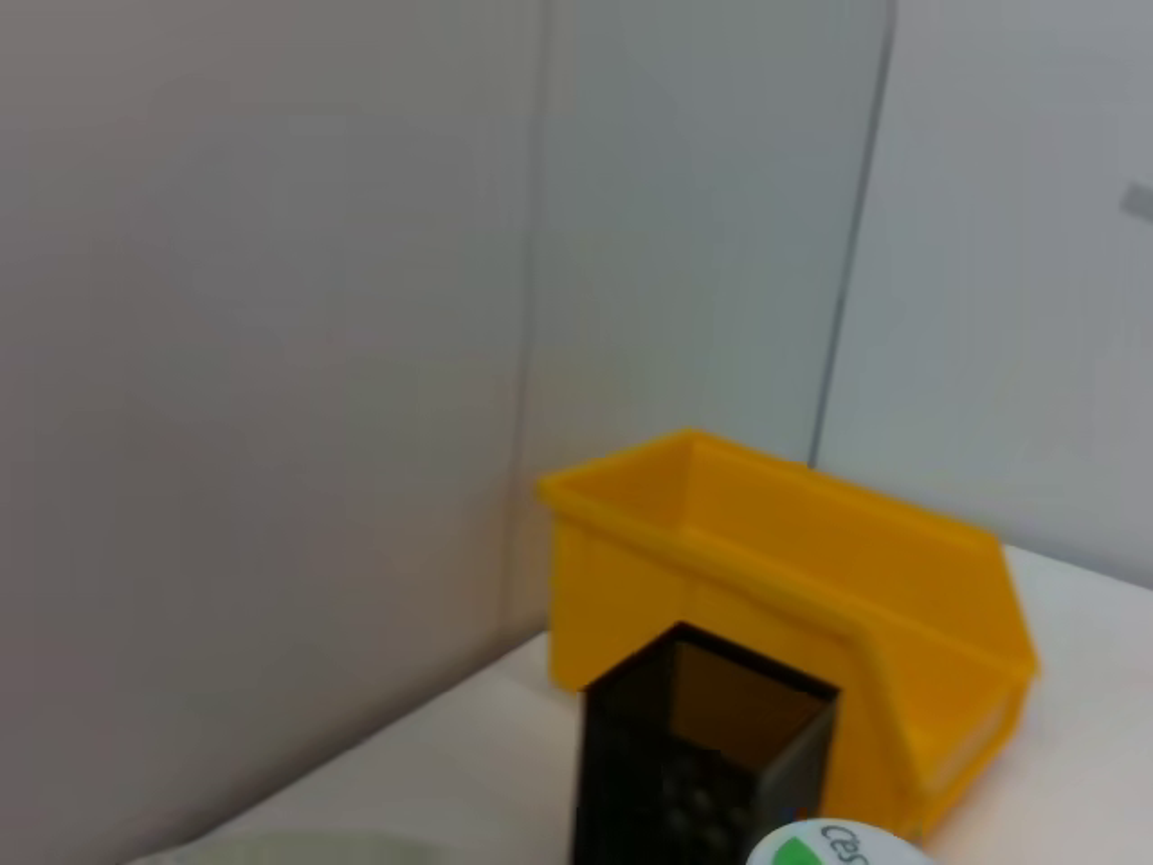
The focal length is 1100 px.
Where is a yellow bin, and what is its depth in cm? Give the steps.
Position in the image: (878, 595)
Endpoints: (554, 547), (1019, 713)
Span in pixels = sqrt((1019 - 554)^2 + (713 - 547)^2) = 494 px
True span ≈ 23.7 cm
Depth = focal length * true span / span in pixels = 1100 * 23.7 / 494 = 52.8 cm
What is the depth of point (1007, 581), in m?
0.54
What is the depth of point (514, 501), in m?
0.60
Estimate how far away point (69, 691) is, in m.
0.41
